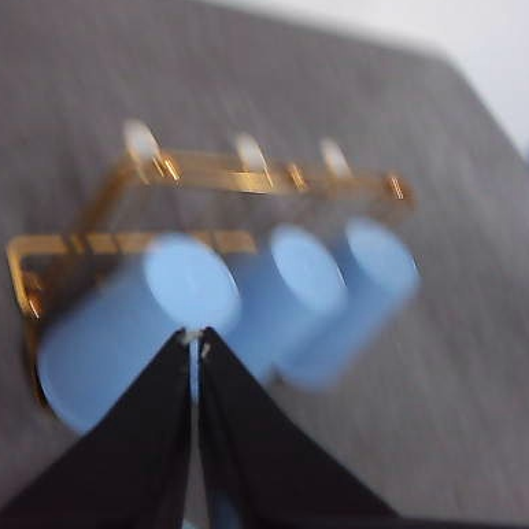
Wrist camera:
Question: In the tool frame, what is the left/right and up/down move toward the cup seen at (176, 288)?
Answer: left 1.0 centimetres and down 7.9 centimetres

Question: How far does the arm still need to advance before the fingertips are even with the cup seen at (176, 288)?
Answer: about 17.0 centimetres

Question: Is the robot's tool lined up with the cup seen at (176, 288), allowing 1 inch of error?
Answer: no

